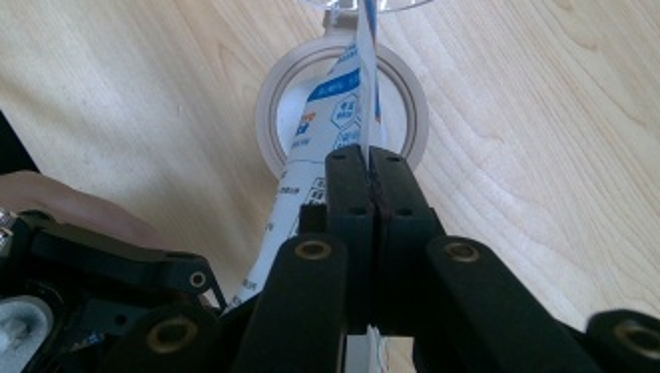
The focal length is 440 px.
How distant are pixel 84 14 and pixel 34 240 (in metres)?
0.224

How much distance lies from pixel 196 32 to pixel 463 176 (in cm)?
20.2

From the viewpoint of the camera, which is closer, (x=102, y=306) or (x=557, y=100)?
(x=102, y=306)

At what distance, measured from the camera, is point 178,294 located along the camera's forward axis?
0.138m

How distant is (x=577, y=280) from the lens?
0.989 ft

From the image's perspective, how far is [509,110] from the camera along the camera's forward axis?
0.297 m

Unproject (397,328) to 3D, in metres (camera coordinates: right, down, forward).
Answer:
(0.014, 0.028, 0.088)

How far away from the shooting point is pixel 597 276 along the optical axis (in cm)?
30.3

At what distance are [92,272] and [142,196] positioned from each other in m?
0.170

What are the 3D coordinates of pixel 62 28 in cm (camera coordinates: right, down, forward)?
(-17.2, -10.2, 27.2)

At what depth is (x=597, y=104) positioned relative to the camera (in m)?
0.302

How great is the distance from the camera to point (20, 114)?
0.271 metres

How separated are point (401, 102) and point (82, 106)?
0.675 ft

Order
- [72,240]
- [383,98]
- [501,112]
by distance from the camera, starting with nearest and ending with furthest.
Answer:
1. [72,240]
2. [383,98]
3. [501,112]

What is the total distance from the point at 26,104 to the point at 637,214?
1.366 ft

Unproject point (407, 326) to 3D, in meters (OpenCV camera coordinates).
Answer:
(0.015, 0.028, 0.087)

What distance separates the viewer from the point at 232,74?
28.0cm

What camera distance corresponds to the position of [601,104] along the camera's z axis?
0.993 feet

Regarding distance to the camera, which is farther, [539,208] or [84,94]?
[539,208]

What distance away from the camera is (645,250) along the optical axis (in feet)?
1.003

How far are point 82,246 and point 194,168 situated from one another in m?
0.169

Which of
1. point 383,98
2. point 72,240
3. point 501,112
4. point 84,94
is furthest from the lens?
point 501,112
